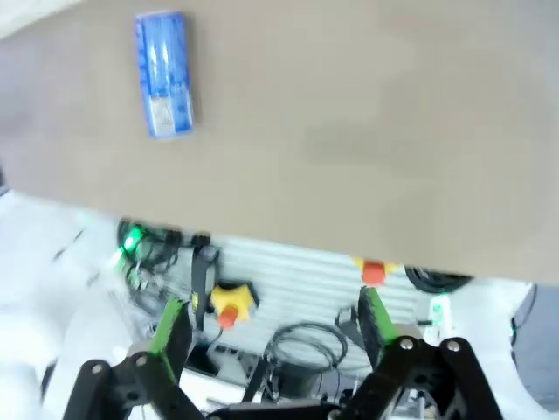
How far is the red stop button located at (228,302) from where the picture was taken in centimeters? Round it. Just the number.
64
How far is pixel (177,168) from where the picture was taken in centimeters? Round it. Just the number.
39
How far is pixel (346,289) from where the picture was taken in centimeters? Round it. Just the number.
61
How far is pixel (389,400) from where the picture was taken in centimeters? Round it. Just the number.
7
